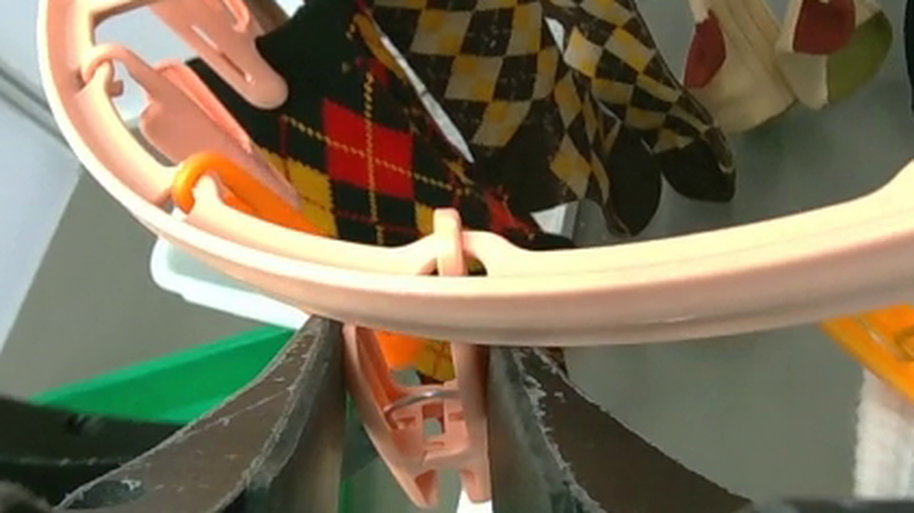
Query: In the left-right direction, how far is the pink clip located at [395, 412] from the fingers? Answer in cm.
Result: 0.5 centimetres left.
